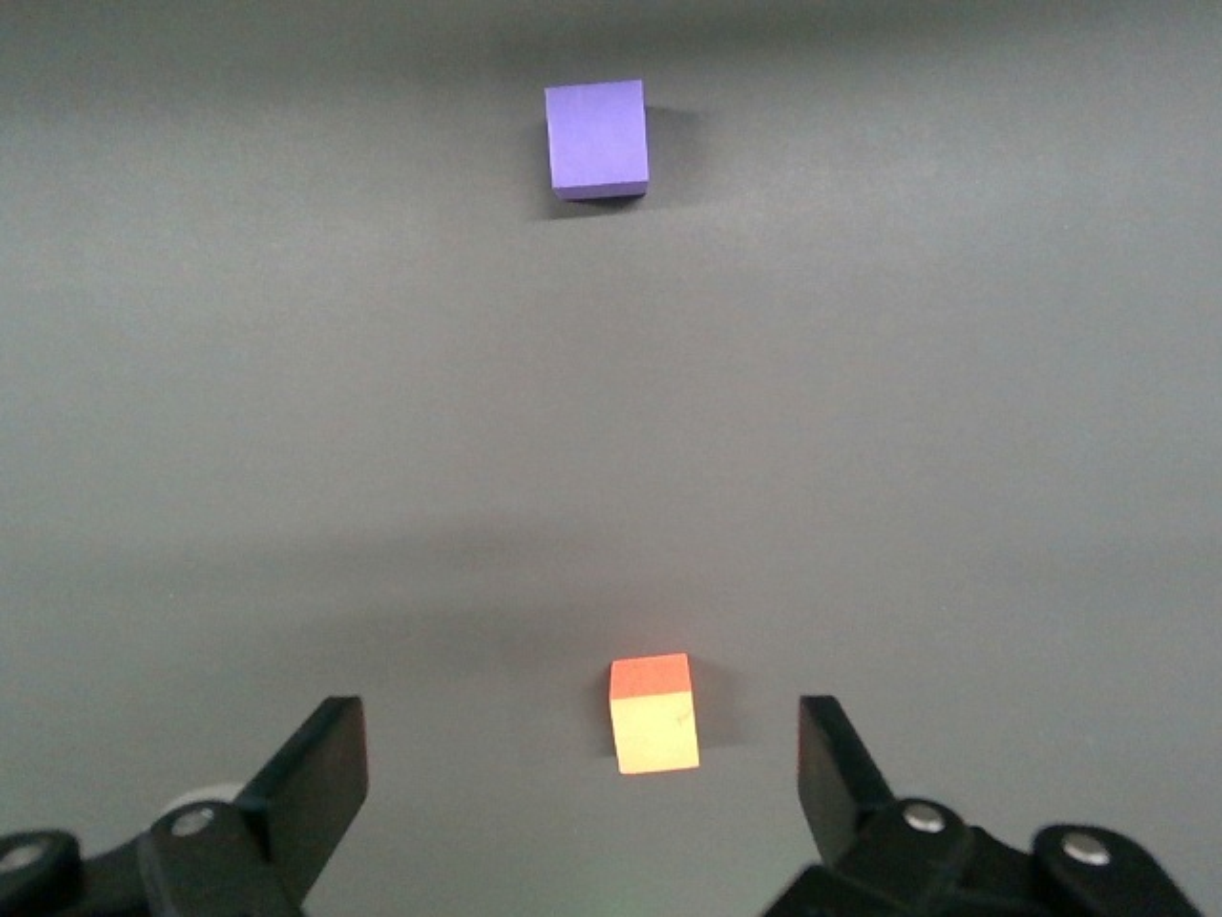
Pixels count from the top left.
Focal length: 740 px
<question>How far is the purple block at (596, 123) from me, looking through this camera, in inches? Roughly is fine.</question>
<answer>18 inches</answer>
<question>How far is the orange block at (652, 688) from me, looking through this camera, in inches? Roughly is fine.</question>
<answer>22 inches</answer>
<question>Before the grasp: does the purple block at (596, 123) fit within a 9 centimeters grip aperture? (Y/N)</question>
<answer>Y</answer>
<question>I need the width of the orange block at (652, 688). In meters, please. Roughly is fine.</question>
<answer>0.06 meters</answer>
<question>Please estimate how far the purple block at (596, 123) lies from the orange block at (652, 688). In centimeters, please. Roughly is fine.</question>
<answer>39 centimeters</answer>
